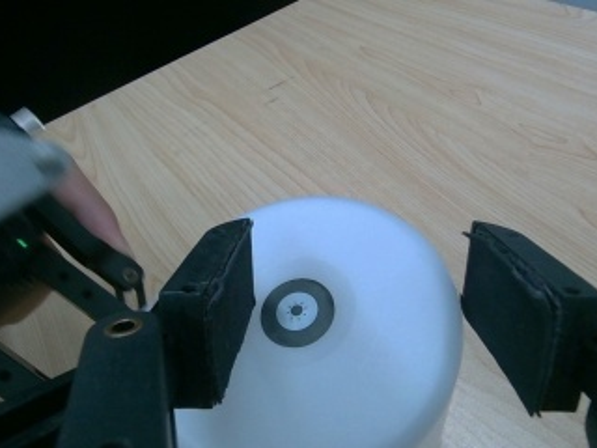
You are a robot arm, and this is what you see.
Prompt: How far is the point at (549, 32) beyond the point at (551, 364) as seen from the camera? I need it in centimeters. Just the number.
Response: 29.7

Prompt: Let me know how far beyond the cylinder at pixel (349, 318) the point at (338, 168) sits along the viewing direction. I need it in centimeters. Just the number.
Response: 22.0

Prompt: How far into the scene is the point at (584, 118), counting from the camera? I need it in centimeters. Just the number.
Response: 28.8

Prompt: Work out which of the point at (368, 359) and the point at (256, 43) is closer to the camera.
Response: point at (368, 359)

Prompt: Give the 3D distance separating the point at (168, 116) and the cylinder at pixel (349, 318). I need it in centimeters. Just the number.
Response: 36.9

Prompt: How much distance separates the camera from the point at (168, 116)? I need it in centimeters. Just the number.
Response: 40.6

Prompt: Straight-line distance, the point at (256, 43) to the point at (368, 359)? I need it in centimeters. Just the number.
Response: 45.5

